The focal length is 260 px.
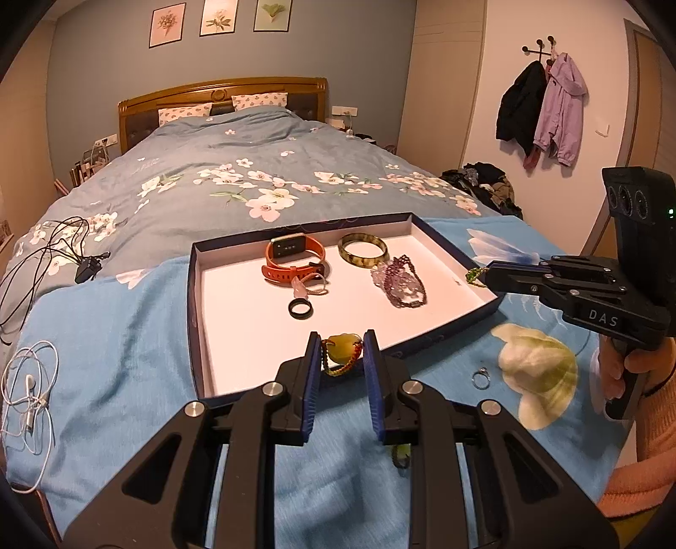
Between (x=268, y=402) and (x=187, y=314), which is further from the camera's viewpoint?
(x=187, y=314)

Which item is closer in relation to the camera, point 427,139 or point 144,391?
point 144,391

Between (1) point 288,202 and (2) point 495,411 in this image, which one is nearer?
(2) point 495,411

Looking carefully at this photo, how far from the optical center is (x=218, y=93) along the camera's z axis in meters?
1.522

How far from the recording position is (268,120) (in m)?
1.536

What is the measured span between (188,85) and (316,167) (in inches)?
64.21

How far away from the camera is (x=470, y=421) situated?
66 millimetres

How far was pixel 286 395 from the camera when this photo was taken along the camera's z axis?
7.8 cm

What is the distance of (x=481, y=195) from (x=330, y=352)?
5.534 ft

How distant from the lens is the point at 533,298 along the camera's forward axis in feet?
0.939

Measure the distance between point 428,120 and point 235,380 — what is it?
8.295 feet

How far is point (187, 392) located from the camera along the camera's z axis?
0.156 metres

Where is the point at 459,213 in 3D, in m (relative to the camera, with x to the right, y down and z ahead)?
(0.348, -0.173, 0.693)

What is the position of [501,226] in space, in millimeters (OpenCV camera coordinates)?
(331, -94, 459)

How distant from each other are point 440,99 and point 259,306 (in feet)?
7.850

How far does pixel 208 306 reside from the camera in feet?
0.747

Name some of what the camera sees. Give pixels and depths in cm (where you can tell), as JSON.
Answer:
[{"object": "silver ring", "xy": [481, 377]}, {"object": "yellow-green pendant", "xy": [344, 354], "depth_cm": 11.9}, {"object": "black ring", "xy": [301, 308]}, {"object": "green-brown bangle", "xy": [363, 249]}, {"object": "orange watch", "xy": [296, 258], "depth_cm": 30.1}, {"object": "purple bead bracelet", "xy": [399, 285]}]

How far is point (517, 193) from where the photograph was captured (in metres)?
1.424
